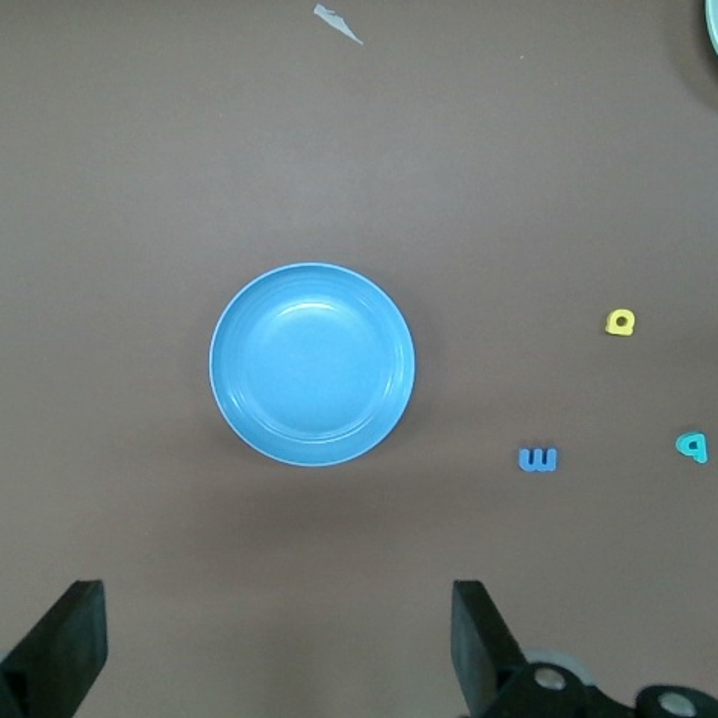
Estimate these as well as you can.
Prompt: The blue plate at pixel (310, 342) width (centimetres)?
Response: 19.5

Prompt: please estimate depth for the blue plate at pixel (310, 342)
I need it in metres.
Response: 0.581

